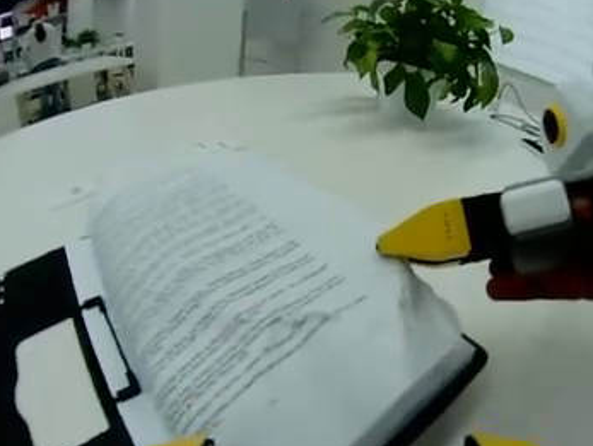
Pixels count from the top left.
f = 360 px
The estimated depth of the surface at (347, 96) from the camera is 0.94 meters.
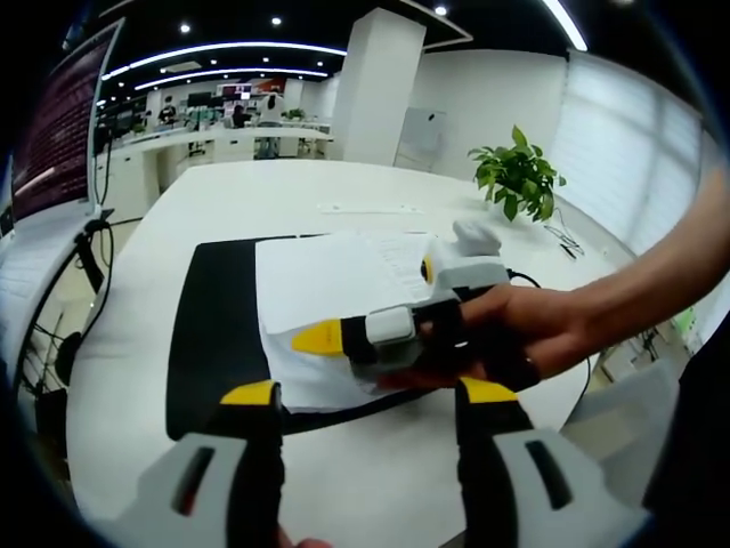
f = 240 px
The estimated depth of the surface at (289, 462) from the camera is 0.14 meters.
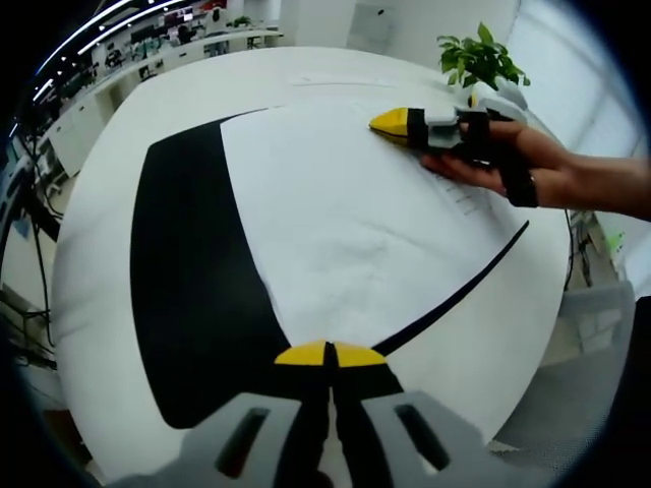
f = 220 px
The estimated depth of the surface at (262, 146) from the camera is 0.20 meters.
